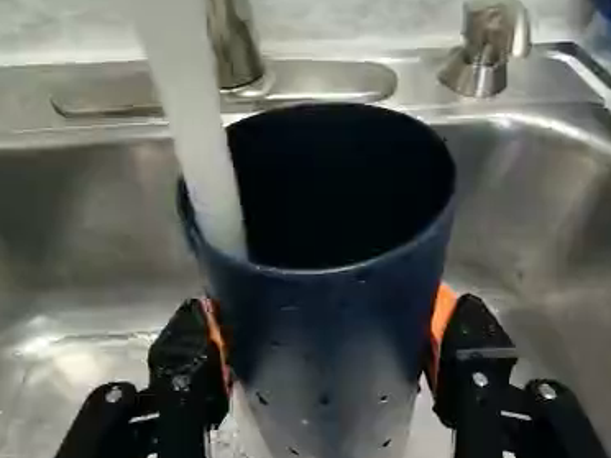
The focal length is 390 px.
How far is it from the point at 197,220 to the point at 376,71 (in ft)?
0.864

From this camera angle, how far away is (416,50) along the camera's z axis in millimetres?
342

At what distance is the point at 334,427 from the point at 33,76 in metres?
0.369

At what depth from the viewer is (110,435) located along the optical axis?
11.5cm

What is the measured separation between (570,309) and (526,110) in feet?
0.525

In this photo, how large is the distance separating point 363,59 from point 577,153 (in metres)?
0.183

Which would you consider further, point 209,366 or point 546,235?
point 546,235

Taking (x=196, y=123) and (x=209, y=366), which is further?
(x=209, y=366)

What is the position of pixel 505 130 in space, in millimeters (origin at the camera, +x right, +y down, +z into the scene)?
(145, -72, 275)

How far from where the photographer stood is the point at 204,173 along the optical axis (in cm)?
8.7

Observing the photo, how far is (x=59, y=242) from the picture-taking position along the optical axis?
0.338m

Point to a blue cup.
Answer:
[337,312]

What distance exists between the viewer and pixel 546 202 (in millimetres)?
292

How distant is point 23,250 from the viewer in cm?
33.9

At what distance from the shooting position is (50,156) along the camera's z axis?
28.6cm

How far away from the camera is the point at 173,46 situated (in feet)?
0.232

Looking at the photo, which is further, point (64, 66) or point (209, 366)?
point (64, 66)

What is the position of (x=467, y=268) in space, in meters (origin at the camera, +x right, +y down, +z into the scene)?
(0.153, 0.037, 0.366)
